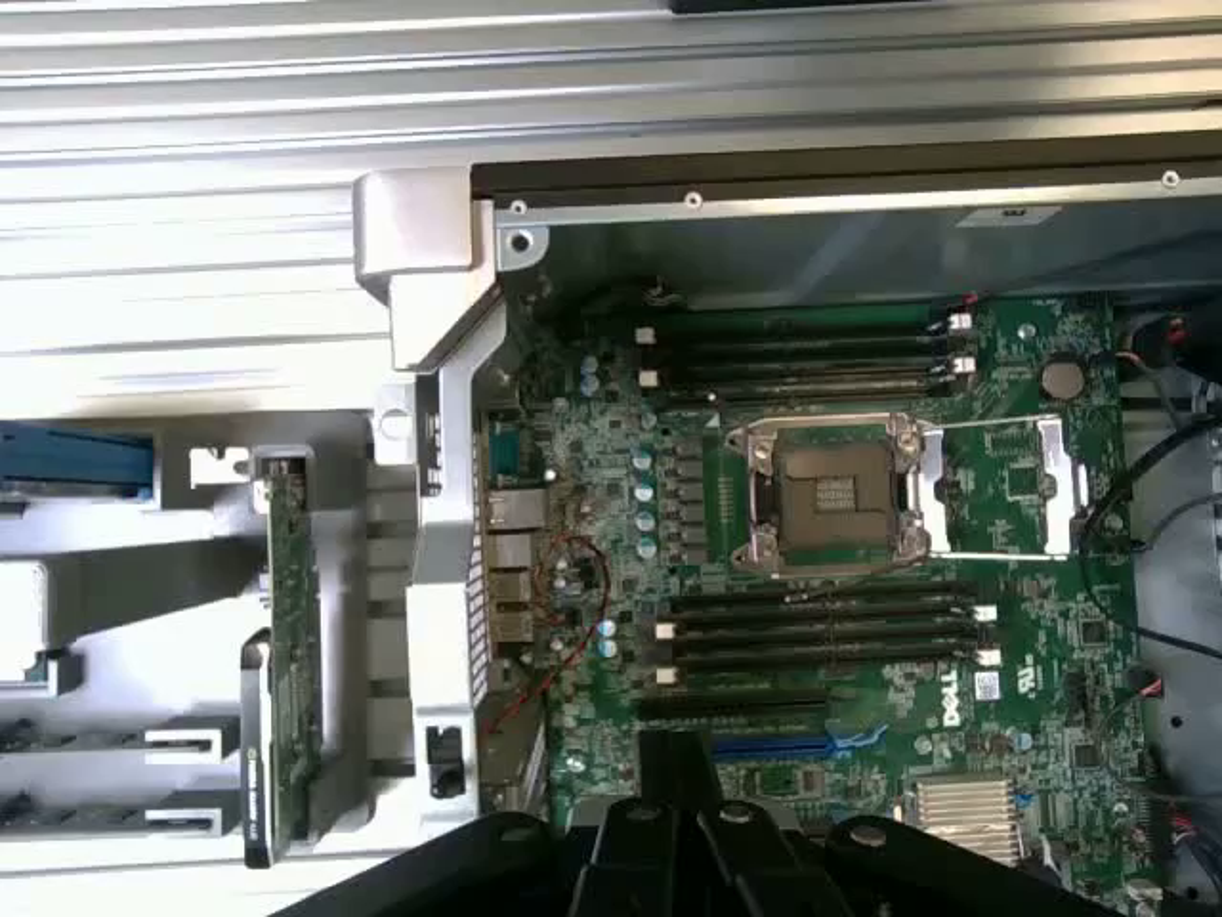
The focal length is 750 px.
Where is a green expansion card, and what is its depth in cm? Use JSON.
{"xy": [281, 663], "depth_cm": 30.3}
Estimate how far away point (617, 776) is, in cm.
35.7
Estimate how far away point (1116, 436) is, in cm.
36.5
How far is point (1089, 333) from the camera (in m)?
0.367
